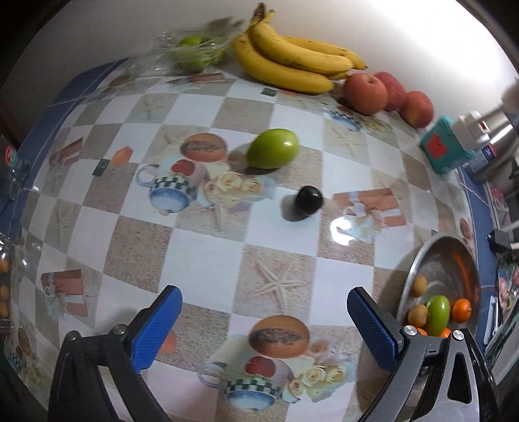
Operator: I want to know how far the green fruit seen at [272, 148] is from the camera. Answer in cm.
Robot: 17.0 centimeters
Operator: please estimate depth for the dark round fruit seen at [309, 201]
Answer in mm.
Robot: 170 millimeters
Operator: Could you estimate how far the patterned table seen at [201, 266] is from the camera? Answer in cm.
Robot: 16.3 centimeters
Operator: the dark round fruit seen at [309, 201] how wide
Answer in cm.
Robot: 2.6 centimeters
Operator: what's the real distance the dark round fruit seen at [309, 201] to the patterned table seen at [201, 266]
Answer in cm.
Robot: 10.9 centimeters
